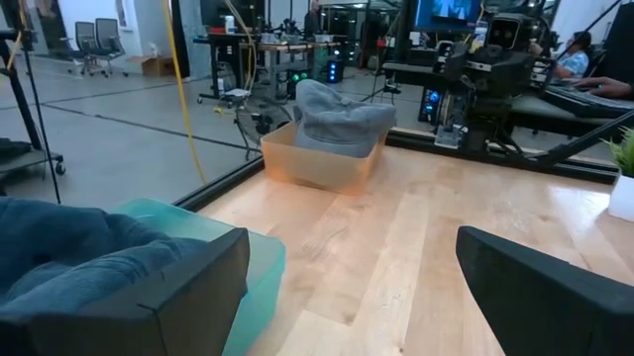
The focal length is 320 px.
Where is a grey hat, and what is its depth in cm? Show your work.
Location: (342, 124)
Edges: (295, 111), (388, 128)
Apparent size = √((388 − 295)² + (128 − 111)²) = 95 px
Real size ≈ 17.4 cm
Depth = focal length × real size ÷ apparent size = 320 × 17.4 ÷ 95 = 58.6 cm
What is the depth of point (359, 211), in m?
0.474
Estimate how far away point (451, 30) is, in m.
1.197
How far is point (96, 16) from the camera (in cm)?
539.0
